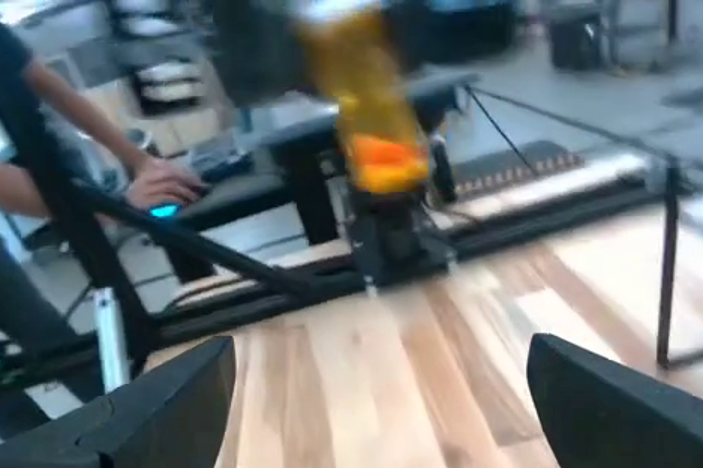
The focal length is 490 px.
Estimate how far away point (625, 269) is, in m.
0.53
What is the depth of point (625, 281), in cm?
51.1
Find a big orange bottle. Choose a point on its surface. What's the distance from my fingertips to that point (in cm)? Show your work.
Where the fingertips would meet: pixel (386, 355), depth: about 10.9 cm
Big orange bottle: pixel (351, 54), depth: about 15.4 cm
Ahead = object depth - fingertip depth = 15.4 - 10.9 = 4.5 cm
Right of the fingertips: about -0.7 cm
Down from the fingertips: about -8.8 cm
Total distance = sqrt(ahead^2 + right^2 + down^2) = sqrt(4.5^2 + (-0.7)^2 + (-8.8)^2) = 9.9 cm
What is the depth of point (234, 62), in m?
0.20
